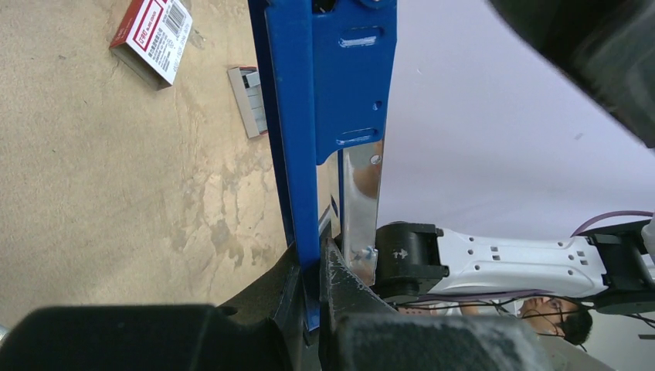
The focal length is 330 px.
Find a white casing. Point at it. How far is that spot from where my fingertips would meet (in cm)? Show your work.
Where the fingertips would meet: at (315, 245), depth ≈ 14.8 cm
White casing: at (494, 264), depth ≈ 38.2 cm
Ahead = object depth - fingertip depth = 38.2 - 14.8 = 23.4 cm
Right of the fingertips ≈ 19.6 cm
Down from the fingertips ≈ 6.3 cm
Straight-line distance = sqrt(ahead^2 + right^2 + down^2) = sqrt(23.4^2 + 19.6^2 + 6.3^2) = 31.2 cm
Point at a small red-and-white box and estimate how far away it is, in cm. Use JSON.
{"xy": [148, 42], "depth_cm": 20.8}
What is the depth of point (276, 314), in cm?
6.8
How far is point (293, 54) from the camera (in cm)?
6.5
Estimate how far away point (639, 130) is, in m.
0.08
